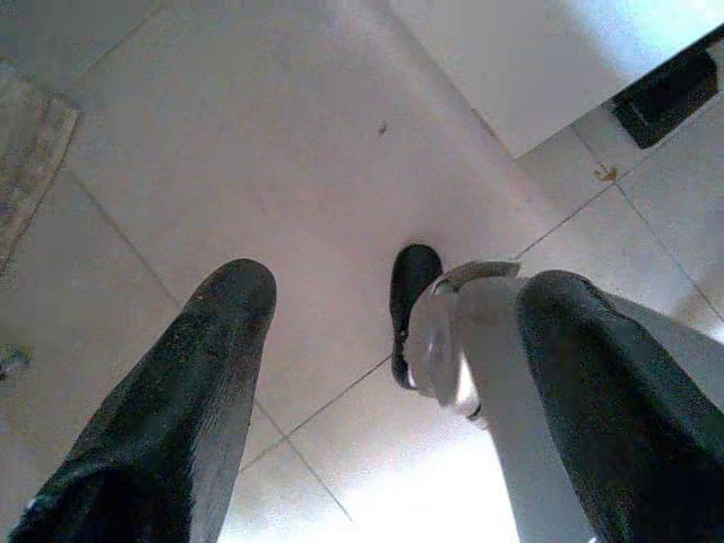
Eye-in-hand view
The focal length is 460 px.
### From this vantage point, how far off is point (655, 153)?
60.4 cm

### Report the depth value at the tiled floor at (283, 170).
61.9 cm

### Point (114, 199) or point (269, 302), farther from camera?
point (114, 199)

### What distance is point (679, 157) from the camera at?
59.7 cm

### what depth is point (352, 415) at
63.4 cm

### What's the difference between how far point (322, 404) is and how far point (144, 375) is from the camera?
57.3 cm

